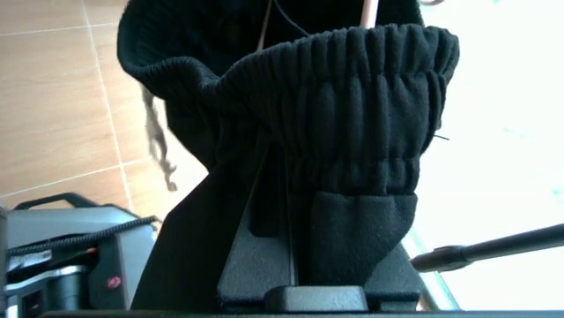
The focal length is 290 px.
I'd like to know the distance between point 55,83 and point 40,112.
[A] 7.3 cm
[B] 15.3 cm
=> B
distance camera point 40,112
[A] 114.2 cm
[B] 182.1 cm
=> A
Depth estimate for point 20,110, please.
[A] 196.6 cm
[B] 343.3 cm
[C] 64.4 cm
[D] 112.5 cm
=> D
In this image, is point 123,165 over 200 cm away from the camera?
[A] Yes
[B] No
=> B
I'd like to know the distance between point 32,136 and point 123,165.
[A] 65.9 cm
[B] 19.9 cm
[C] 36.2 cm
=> C
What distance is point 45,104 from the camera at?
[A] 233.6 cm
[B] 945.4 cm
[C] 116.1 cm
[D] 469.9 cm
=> C
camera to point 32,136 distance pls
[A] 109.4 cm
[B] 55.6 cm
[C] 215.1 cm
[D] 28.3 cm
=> A
